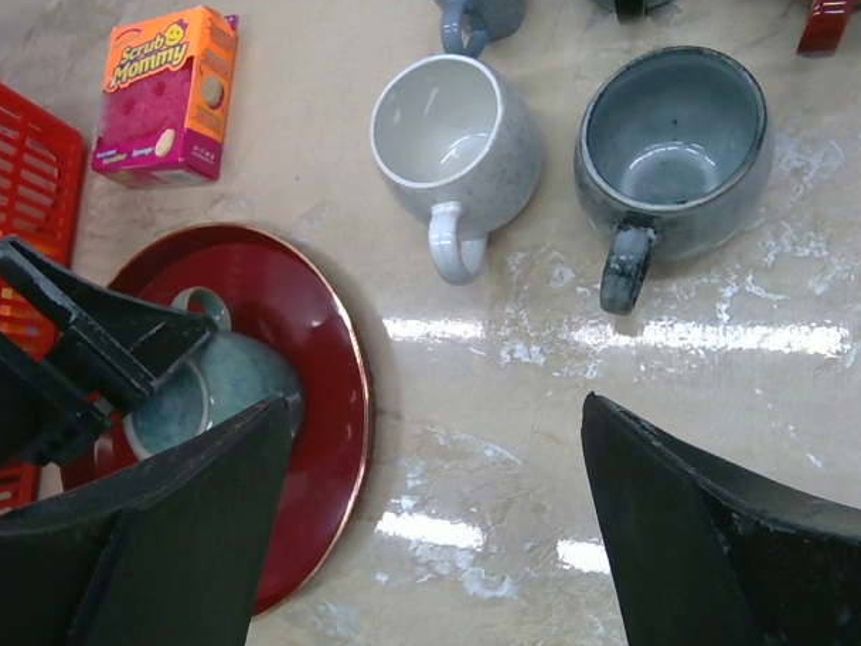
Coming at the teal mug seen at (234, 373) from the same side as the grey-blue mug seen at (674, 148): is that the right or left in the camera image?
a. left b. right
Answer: b.
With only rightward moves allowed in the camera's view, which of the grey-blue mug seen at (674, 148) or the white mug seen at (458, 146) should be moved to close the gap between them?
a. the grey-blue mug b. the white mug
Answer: b.
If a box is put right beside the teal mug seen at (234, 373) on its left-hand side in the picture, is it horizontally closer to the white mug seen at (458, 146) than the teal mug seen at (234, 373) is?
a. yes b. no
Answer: b.
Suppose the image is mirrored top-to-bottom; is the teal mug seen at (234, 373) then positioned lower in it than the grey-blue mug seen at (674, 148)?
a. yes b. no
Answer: b.
